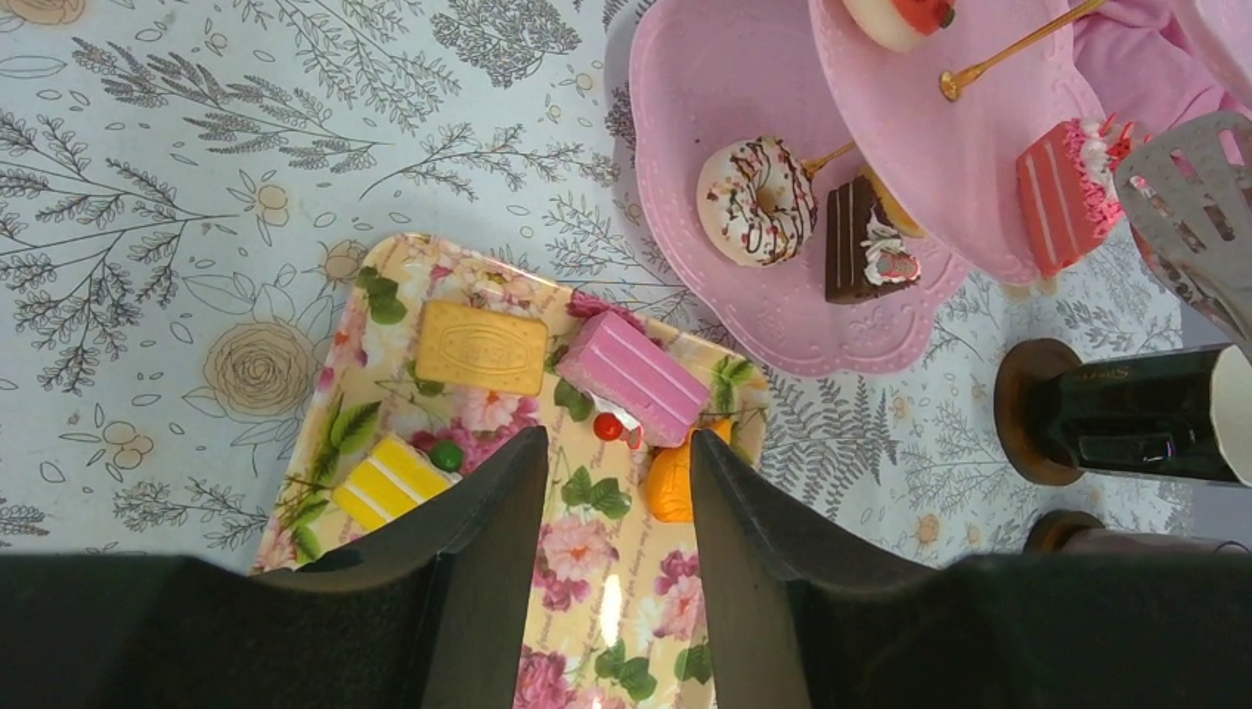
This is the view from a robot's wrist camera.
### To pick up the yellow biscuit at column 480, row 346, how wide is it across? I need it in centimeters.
3cm

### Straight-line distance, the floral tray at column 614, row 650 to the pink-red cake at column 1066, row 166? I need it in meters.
0.31m

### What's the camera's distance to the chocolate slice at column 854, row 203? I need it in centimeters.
37cm

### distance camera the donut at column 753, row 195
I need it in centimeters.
32cm

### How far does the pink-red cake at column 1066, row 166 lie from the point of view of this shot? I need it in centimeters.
29cm

